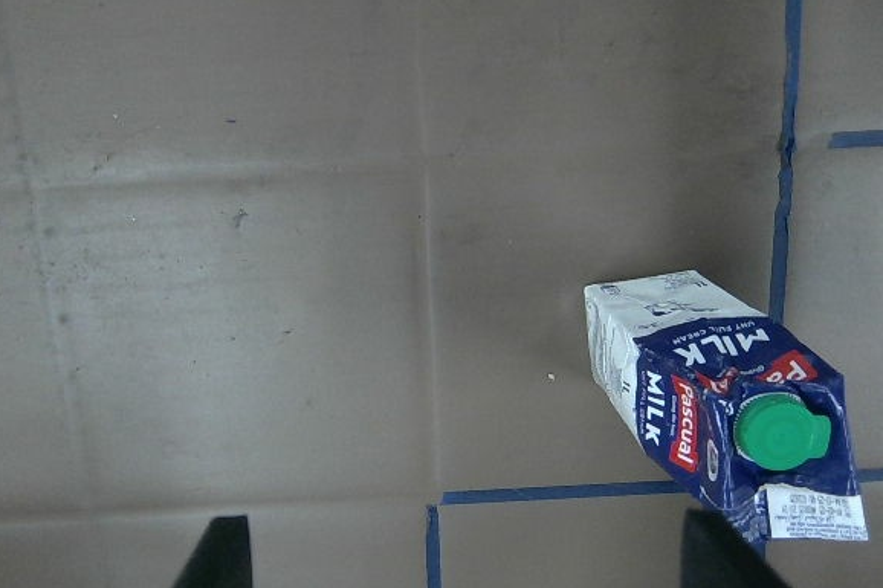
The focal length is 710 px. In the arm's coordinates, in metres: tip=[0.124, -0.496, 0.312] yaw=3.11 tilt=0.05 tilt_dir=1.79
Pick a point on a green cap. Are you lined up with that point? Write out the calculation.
Green cap: at (778, 434)
Where the gripper would land: (425, 294)
Gap right in the picture ~ 0.140 m
Gap up in the picture ~ -0.030 m
Picture right, in the arm's axes = (cos(yaw), sin(yaw)) = (cos(3.11), sin(3.11)) = (-1.000, 0.032)
Picture up, in the arm's axes = (-sin(yaw), cos(yaw)) = (-0.032, -1.000)
Move = gap right * picture right + gap up * picture up = 0.140 * (-1.000, 0.032) + (-0.030) * (-0.032, -1.000) = (-0.139, 0.034) m
Goal = tip + move = (0.124, -0.496) + (-0.139, 0.034) = (-0.015, -0.462) m
Length of the move = sqrt((-0.139)**2 + 0.034**2) = 0.143 m
Lined up (within 0.02 m)? 0.143 >= 0.02, so no
